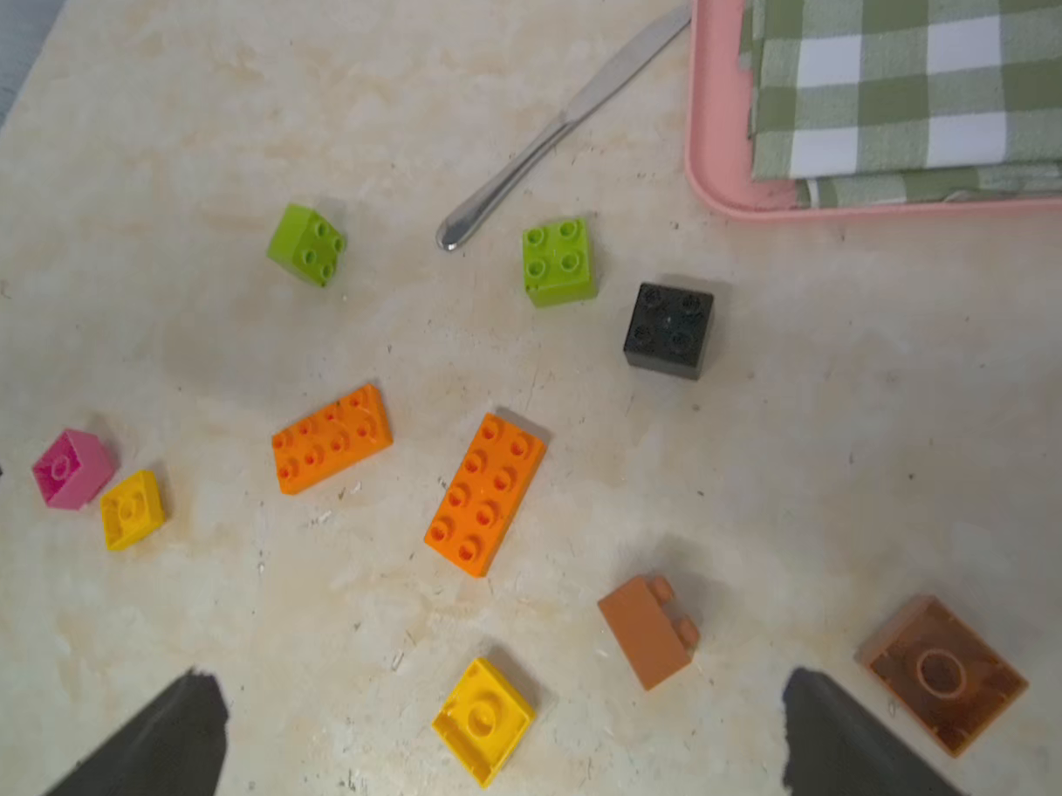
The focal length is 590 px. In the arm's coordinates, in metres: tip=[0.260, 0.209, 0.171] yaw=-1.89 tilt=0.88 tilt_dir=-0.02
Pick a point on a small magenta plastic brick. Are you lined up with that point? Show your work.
Small magenta plastic brick: pixel (72, 470)
Going straight down, the gripper lands at: (634, 633)
Gap right in the image ≈ -0.320 m
Gap up in the image ≈ 0.072 m
Image right, in the arm's axes = (cos(yaw), sin(yaw)) = (cos(-1.89), sin(-1.89)) = (-0.314, -0.949)
Image up, in the arm's axes = (-sin(yaw), cos(yaw)) = (0.949, -0.314)
Move = gap right × image right + gap up × image up = -0.320 × (-0.314, -0.949) + 0.072 × (0.949, -0.314) = (0.169, 0.281) m
Goal = tip + move = (0.260, 0.209) + (0.169, 0.281) = (0.429, 0.490) m
Distance to move = √(0.169² + 0.281²) = 0.328 m
Lined up (within 0.02 m)? 0.328 ≥ 0.02, so no
